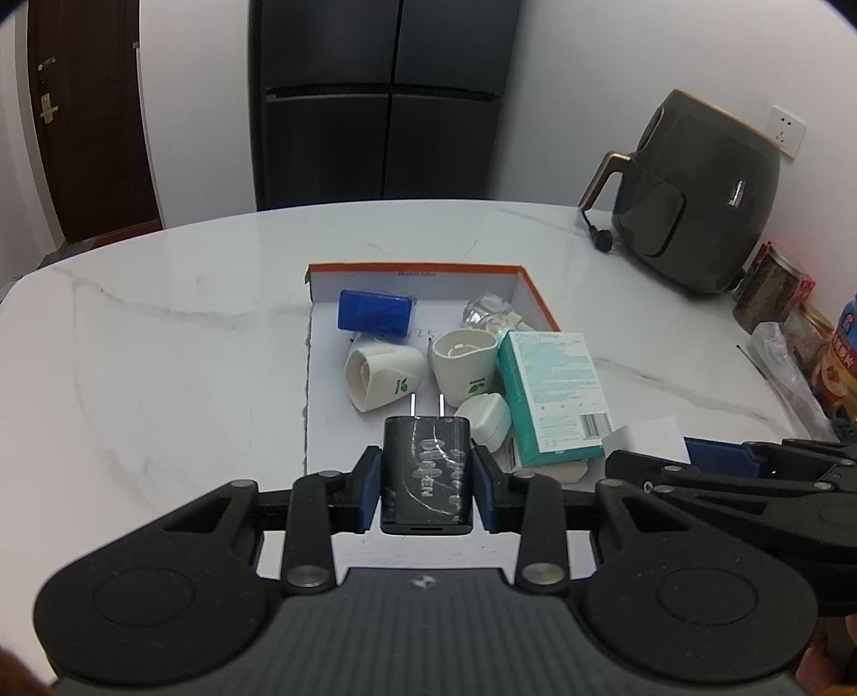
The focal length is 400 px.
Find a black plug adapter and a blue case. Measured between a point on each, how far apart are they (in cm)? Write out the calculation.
Black plug adapter: pixel (427, 477), depth ≈ 13.9 cm
Blue case: pixel (376, 312), depth ≈ 31.6 cm
Difference in the image plane ≈ 9.2 cm
Depth difference = 31.6 - 13.9 = 17.7 cm
Total distance = √(difference in the image plane² + depth difference²) = √(9.2² + 17.7²) = 19.9 cm
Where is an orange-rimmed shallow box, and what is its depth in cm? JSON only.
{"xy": [536, 300], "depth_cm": 39.4}
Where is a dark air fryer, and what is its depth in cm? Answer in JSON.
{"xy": [697, 198], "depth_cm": 44.4}
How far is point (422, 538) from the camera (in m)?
0.260
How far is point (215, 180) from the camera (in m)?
1.069
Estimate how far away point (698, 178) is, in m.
0.434
